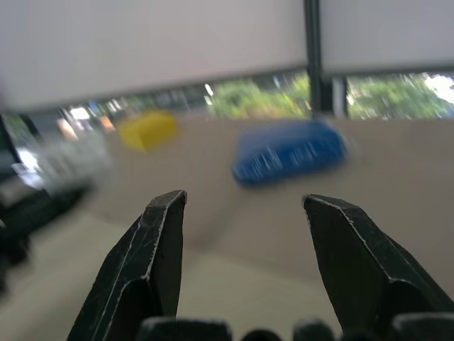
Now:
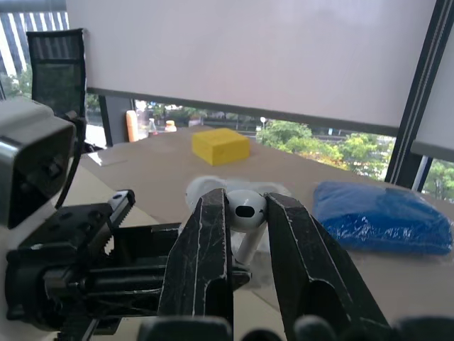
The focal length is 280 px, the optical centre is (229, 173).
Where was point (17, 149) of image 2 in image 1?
out of view
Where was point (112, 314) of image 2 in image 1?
moved
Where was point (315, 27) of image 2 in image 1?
out of view
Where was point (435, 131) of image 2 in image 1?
[335, 54]
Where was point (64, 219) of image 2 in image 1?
moved
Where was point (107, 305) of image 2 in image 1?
moved
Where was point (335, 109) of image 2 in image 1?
[249, 60]
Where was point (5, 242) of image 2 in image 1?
out of view
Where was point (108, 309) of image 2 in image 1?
moved
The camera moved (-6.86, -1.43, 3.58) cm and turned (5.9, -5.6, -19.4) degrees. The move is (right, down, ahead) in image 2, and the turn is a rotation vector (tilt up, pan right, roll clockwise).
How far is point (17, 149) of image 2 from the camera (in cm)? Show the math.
Match in image 1: out of view, so can't triangulate
Depth by eye ≈ 10.6 cm
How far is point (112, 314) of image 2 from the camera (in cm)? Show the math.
Match in image 1: it moved, so can't triangulate
Depth by eye ≈ 12.8 cm
